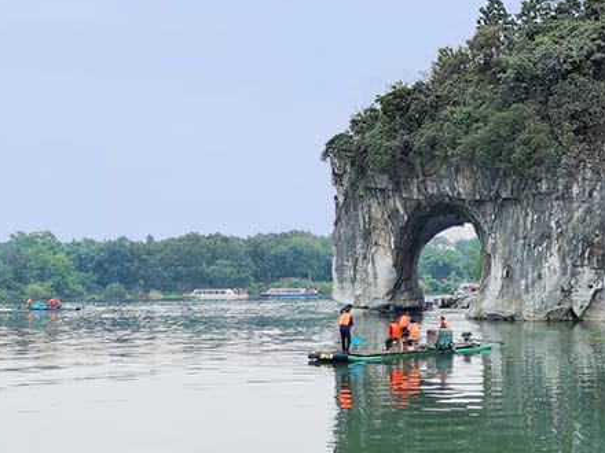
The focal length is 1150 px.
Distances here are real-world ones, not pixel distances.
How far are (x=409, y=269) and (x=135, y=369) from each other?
39260 mm

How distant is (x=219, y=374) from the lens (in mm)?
29188

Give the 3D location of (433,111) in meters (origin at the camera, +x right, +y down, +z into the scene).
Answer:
(6.66, -5.82, 58.16)

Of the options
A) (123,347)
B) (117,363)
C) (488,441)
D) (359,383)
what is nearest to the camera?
(488,441)

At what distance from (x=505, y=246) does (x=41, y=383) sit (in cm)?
2998

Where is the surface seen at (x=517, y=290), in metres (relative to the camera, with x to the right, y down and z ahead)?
(9.76, 2.90, 51.94)

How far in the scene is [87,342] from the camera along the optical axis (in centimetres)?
4299

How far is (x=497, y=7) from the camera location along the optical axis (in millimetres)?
63344

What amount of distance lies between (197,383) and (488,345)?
1031cm

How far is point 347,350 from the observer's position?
30466 millimetres

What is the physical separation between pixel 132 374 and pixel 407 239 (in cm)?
3642

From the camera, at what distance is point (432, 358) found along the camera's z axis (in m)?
31.5

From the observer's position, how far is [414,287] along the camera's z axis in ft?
229

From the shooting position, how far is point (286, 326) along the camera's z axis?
52466 mm

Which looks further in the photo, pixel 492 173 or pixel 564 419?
pixel 492 173

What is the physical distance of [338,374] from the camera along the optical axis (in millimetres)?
27973

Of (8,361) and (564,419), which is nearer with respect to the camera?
(564,419)

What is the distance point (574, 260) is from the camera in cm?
4976

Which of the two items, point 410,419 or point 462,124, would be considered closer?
point 410,419

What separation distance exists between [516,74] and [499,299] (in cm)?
1032

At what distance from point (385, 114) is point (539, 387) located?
3591 cm

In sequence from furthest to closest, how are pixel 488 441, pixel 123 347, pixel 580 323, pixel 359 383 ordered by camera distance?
1. pixel 580 323
2. pixel 123 347
3. pixel 359 383
4. pixel 488 441

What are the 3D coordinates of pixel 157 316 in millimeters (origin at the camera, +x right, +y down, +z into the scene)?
(-8578, 5333, 68394)
